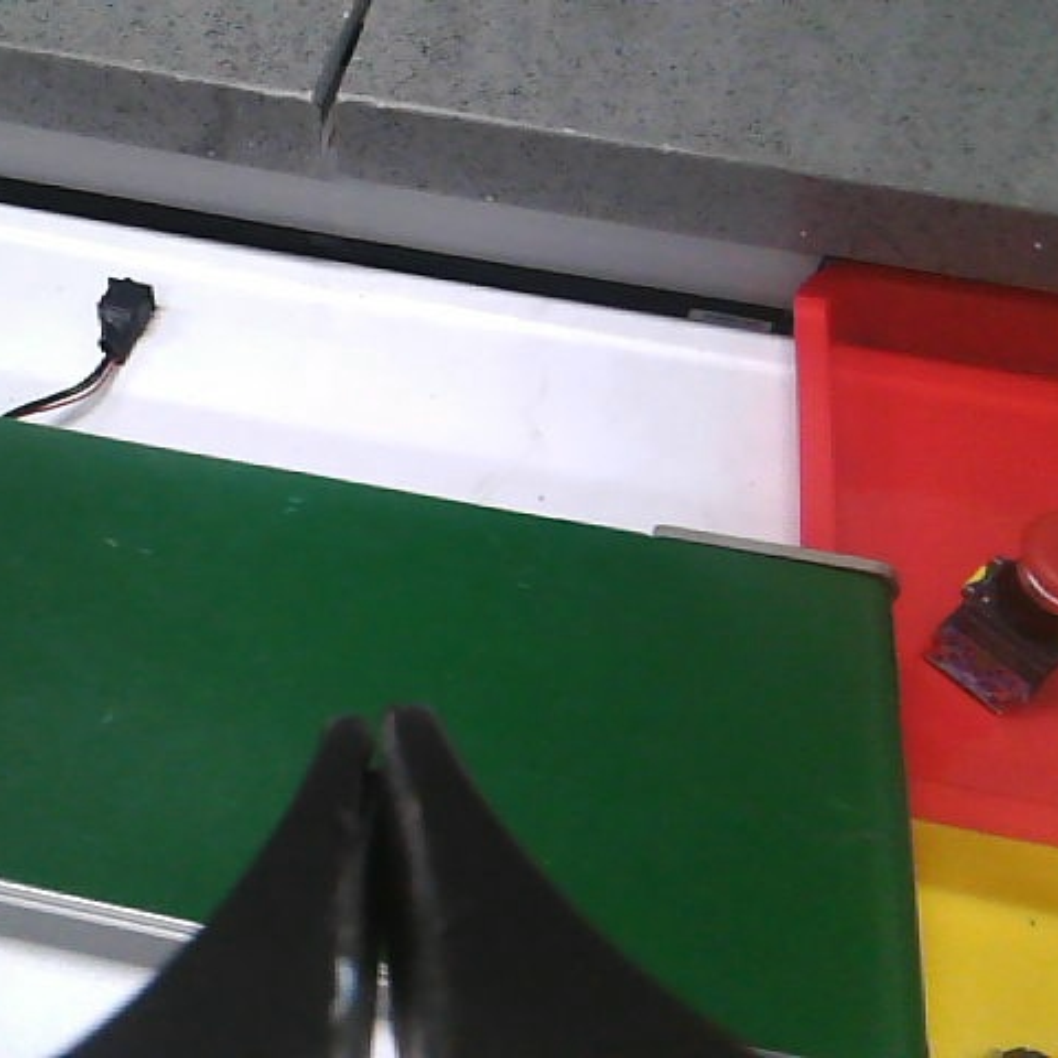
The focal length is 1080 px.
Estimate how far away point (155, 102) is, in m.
0.459
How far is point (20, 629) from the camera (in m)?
0.330
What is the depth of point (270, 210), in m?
0.515
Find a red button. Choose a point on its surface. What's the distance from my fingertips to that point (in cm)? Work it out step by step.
Where the fingertips would meet: at (398, 801), depth ≈ 11.7 cm
Red button: at (1050, 563), depth ≈ 34.6 cm
Ahead = object depth − fingertip depth = 34.6 − 11.7 = 22.9 cm
Right of the fingertips ≈ 21.2 cm
Down from the fingertips ≈ -1.3 cm
Total distance = √(ahead² + right² + down²) = √(22.9² + 21.2² + (-1.3)²) = 31.2 cm
